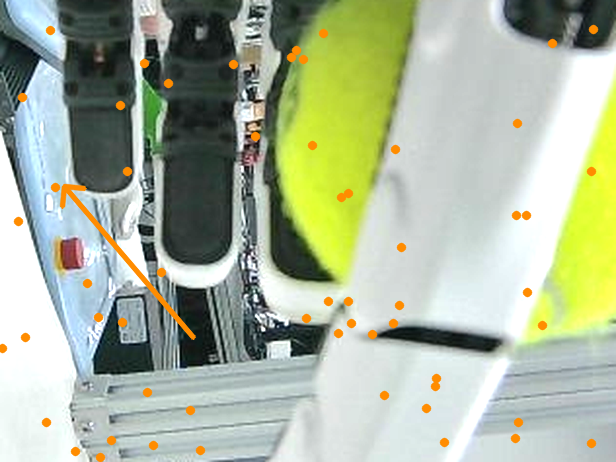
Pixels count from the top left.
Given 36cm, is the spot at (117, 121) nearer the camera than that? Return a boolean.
true
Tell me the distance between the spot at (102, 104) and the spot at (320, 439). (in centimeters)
10.8cm
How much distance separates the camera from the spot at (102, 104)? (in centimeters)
18.2cm
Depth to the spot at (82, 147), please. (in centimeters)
18.8cm
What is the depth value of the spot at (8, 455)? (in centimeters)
48.6cm
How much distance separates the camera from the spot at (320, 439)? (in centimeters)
9.6cm
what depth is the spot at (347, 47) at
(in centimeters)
9.3cm
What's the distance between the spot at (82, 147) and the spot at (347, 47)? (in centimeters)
10.8cm
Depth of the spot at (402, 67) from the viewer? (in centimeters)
9.0cm
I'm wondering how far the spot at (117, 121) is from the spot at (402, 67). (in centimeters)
10.8cm
